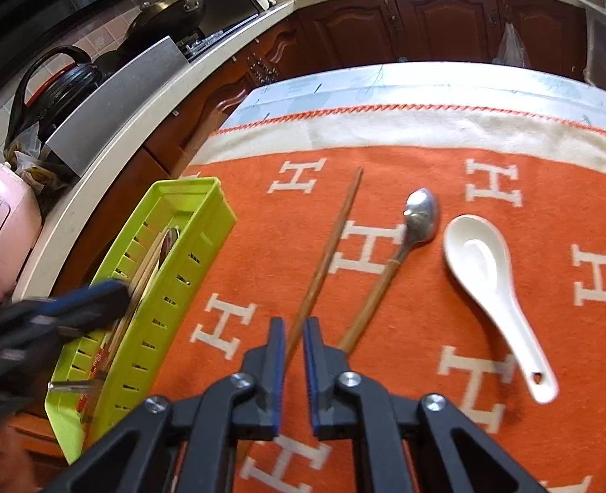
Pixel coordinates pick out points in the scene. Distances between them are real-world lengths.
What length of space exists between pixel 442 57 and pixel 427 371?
3.412 ft

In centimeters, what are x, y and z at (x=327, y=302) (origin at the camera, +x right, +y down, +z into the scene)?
(1.6, 3.6, 17.5)

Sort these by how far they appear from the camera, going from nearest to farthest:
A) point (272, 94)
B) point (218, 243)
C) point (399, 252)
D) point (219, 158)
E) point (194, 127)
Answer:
point (399, 252) → point (218, 243) → point (219, 158) → point (272, 94) → point (194, 127)

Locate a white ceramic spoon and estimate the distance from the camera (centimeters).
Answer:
[486, 275], 13.5 centimeters

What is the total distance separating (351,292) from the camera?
6.79 inches

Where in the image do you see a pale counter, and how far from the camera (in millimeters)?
[133,121], 349 millimeters

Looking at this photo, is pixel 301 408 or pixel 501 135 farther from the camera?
pixel 501 135

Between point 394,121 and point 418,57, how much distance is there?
32.39 inches

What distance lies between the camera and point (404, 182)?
0.203m

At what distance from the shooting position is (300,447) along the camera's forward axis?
12.8 centimetres

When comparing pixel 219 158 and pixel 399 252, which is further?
pixel 219 158

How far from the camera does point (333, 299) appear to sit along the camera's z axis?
0.572ft

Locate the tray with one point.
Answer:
[201, 198]

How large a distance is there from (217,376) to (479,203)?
22.1 cm

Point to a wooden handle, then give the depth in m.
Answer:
[372, 303], 0.159 m

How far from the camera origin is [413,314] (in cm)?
14.9

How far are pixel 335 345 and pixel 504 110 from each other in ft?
0.910

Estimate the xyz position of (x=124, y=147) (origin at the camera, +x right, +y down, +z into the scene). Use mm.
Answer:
(-267, -152, 337)

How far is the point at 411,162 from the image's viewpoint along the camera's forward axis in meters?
0.211

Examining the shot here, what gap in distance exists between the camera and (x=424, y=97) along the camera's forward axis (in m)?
0.259

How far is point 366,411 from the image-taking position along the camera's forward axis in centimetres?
6.5
